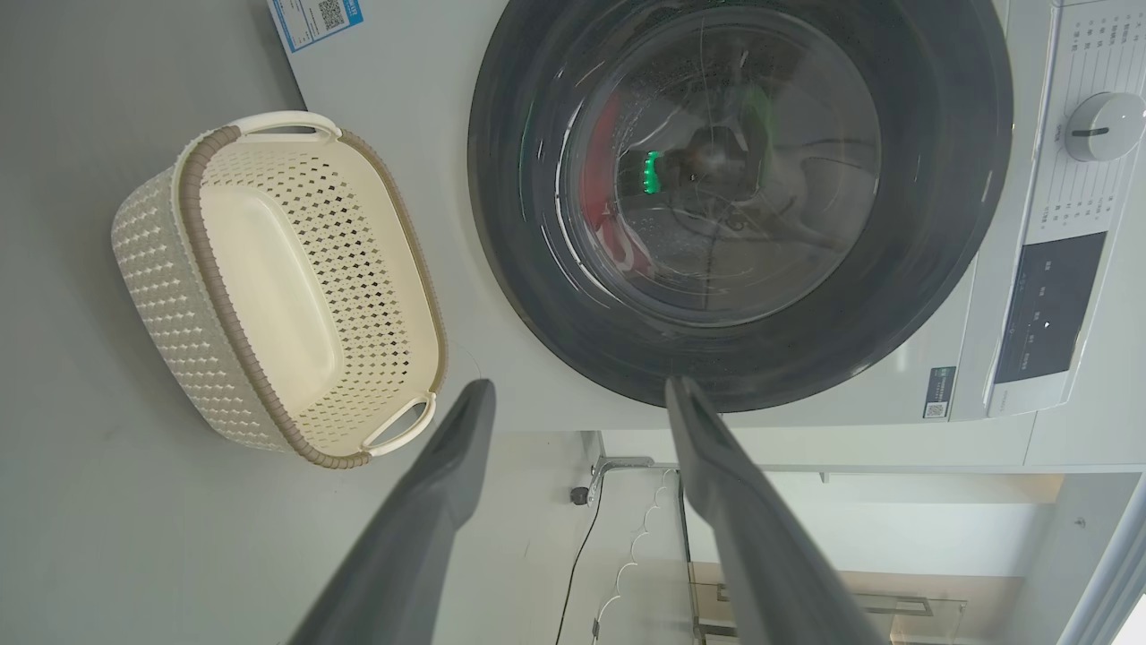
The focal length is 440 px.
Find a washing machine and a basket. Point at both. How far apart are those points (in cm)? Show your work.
Washing machine: pixel (770, 198), depth ≈ 41.6 cm
Basket: pixel (264, 245), depth ≈ 42.5 cm
Gap in the image plane ≈ 50.0 cm
Depth gap = 42.5 - 41.6 = 0.9 cm
Straight-line distance = √(gap in the image plane² + depth gap²) = √(50.0² + 0.9²) = 50.0 cm
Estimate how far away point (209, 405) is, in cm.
31.3
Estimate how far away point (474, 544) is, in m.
0.772
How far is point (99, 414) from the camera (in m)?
0.298
